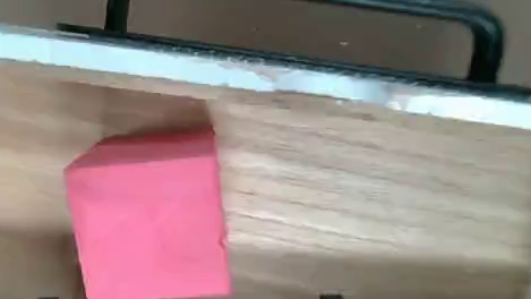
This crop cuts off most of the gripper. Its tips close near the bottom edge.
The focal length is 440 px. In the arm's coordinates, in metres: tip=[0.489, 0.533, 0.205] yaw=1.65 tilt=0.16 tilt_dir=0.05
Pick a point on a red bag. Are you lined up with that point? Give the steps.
Red bag: pixel (153, 218)
Where the gripper would land: (196, 276)
Offset right in the image ≈ -0.016 m
Offset up in the image ≈ 0.024 m
Image right, in the arm's axes = (cos(yaw), sin(yaw)) = (cos(1.65), sin(1.65)) = (-0.079, 0.997)
Image up, in the arm's axes = (-sin(yaw), cos(yaw)) = (-0.997, -0.079)
Move = offset right * image right + offset up * image up = -0.016 * (-0.079, 0.997) + 0.024 * (-0.997, -0.079) = (-0.023, -0.018) m
Goal = tip + move = (0.489, 0.533) + (-0.023, -0.018) = (0.466, 0.515) m
Distance to move = sqrt((-0.023)^2 + (-0.018)^2) = 0.029 m
Lined up (within 0.02 m)? 0.029 >= 0.02, so no
